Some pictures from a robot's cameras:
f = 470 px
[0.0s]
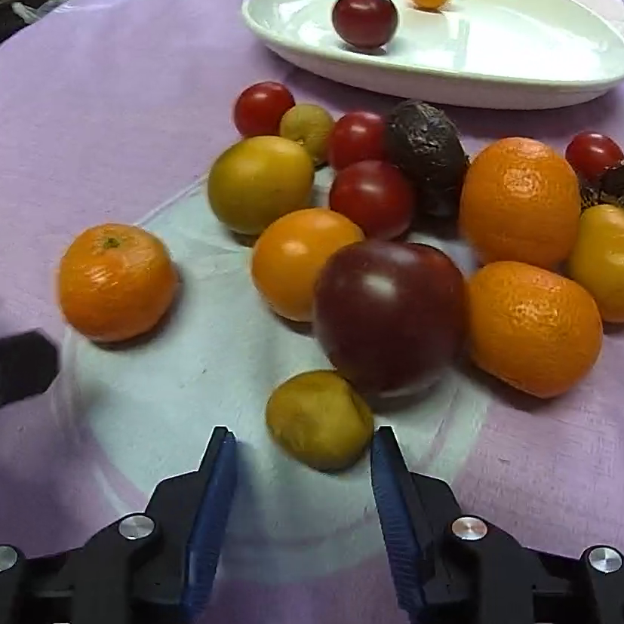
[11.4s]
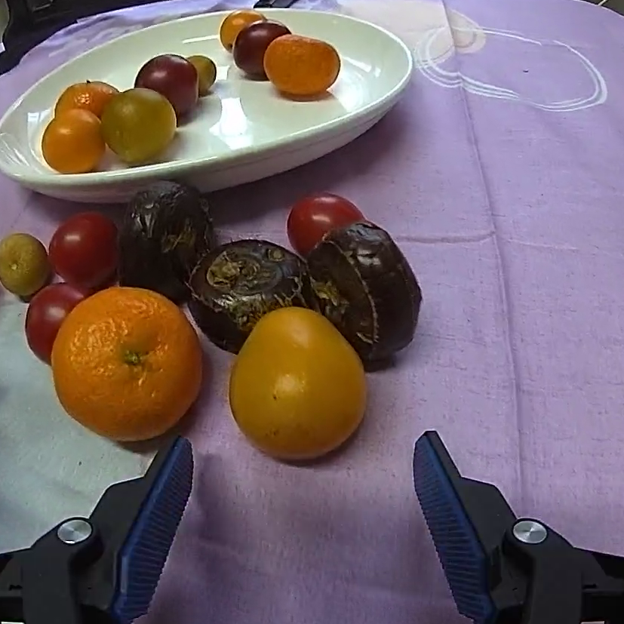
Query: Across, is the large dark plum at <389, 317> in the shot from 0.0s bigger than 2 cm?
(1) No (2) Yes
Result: (2)
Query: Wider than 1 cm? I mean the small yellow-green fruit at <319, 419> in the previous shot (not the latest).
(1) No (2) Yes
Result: (2)
